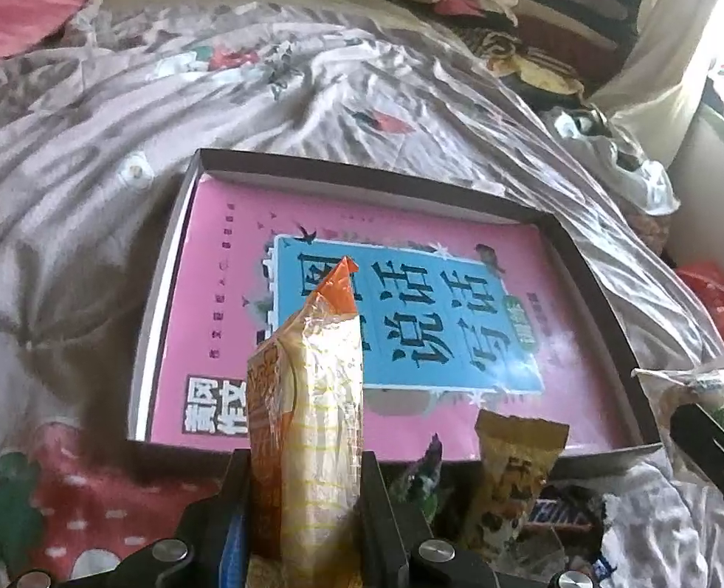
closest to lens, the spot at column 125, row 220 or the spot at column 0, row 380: spot at column 0, row 380
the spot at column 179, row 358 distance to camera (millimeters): 212
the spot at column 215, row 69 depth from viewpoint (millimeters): 492
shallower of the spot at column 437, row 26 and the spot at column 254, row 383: spot at column 254, row 383
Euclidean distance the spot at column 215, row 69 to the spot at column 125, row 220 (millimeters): 336
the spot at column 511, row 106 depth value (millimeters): 693
